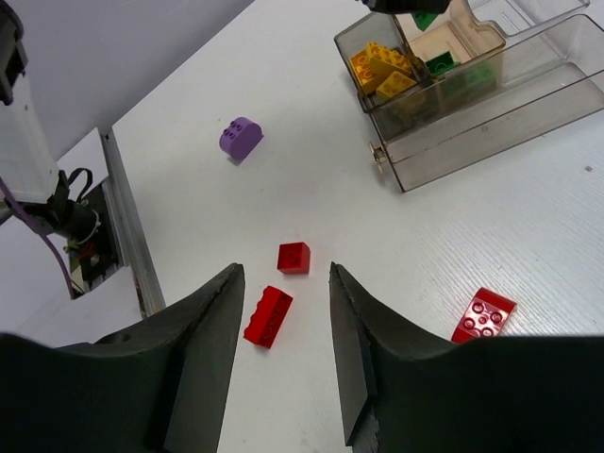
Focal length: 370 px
(1) Find any box and give the pixel.
Solution: (491, 124)
